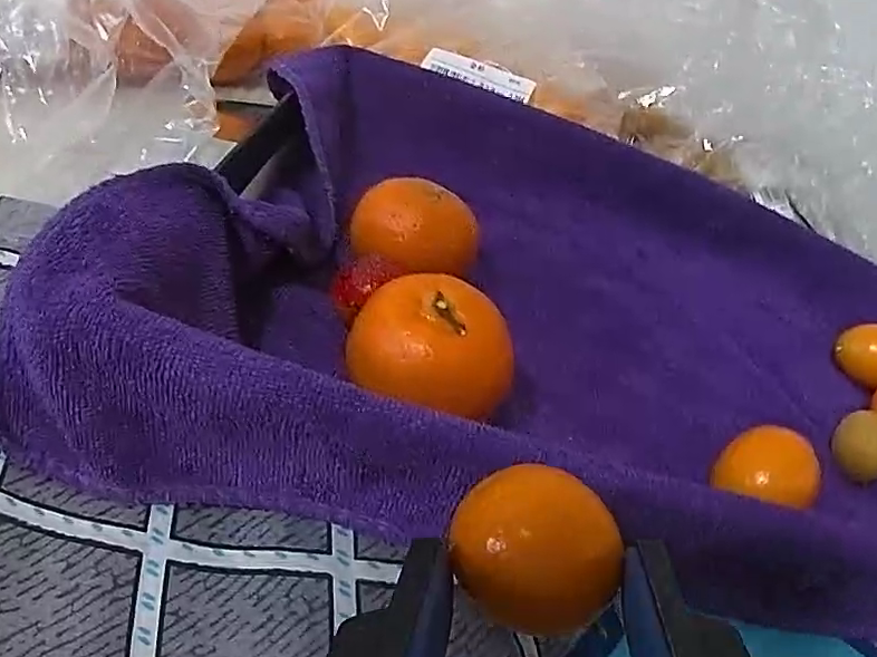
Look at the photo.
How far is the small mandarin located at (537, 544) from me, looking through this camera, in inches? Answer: About 4.5 in.
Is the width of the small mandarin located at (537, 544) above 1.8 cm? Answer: Yes.
